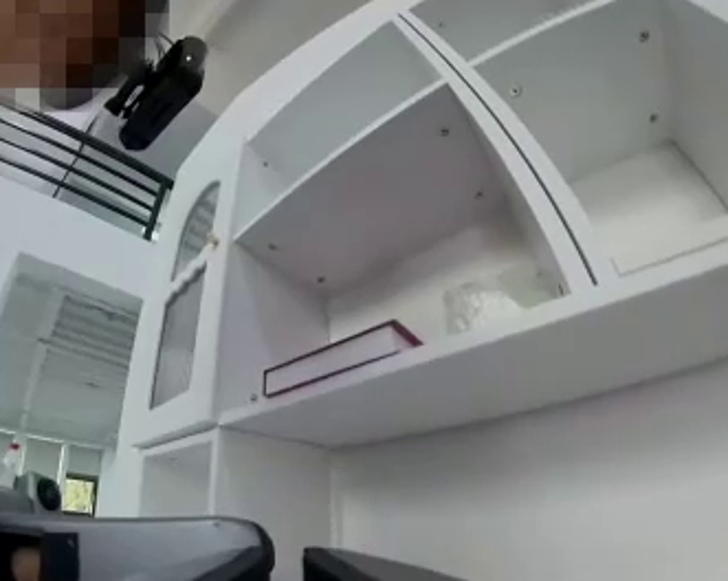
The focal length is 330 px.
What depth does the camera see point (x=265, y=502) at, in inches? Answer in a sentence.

In this image, the depth of point (x=265, y=502) is roughly 14.4 inches.

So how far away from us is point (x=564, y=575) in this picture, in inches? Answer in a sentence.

Looking through the camera, point (x=564, y=575) is about 10.9 inches away.

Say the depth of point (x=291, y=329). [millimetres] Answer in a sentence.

The distance between the lens and point (x=291, y=329) is 568 millimetres.

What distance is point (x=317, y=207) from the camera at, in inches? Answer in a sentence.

Along the camera's viewing axis, point (x=317, y=207) is 20.1 inches out.

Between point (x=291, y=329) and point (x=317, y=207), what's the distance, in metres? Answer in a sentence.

From point (x=291, y=329) to point (x=317, y=207) it is 0.208 metres.

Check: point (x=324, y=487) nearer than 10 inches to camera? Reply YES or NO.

NO

